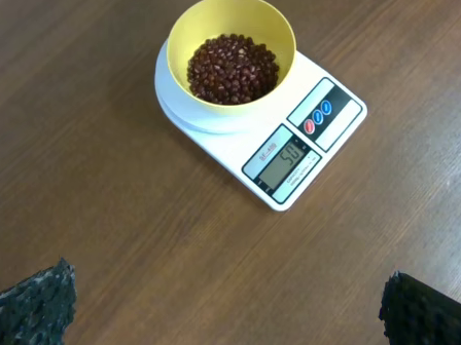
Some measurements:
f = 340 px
The pale yellow bowl seen at column 227, row 14 sits 31.0 cm from the gripper's fingertips.
With respect to the fingers, the white scale seen at column 273, row 145 is located on the right.
Measured along the approach axis, the fingertips are short of the white scale seen at column 273, row 145 by 25.3 cm.
